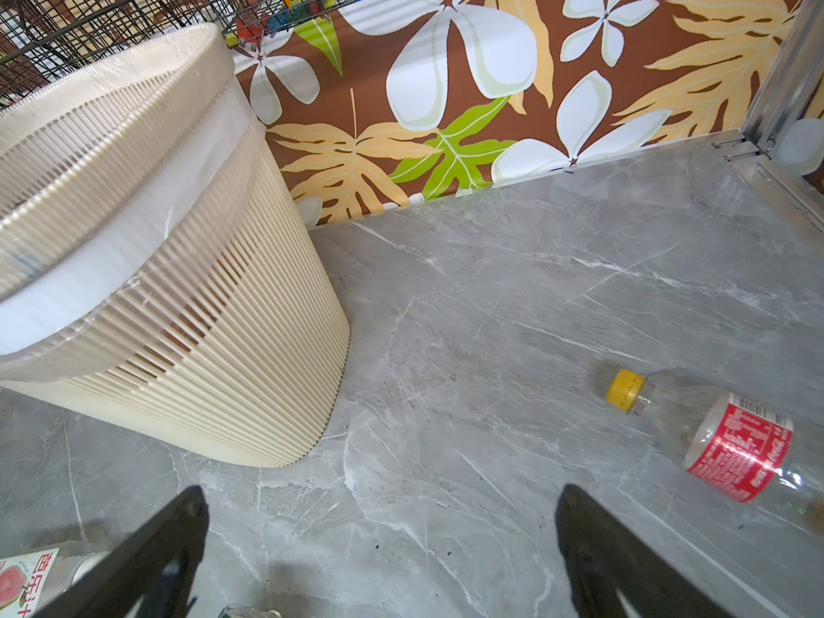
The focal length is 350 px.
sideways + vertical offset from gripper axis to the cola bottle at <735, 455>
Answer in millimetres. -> 228 mm to the right, 90 mm down
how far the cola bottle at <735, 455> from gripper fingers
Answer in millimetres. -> 264 mm
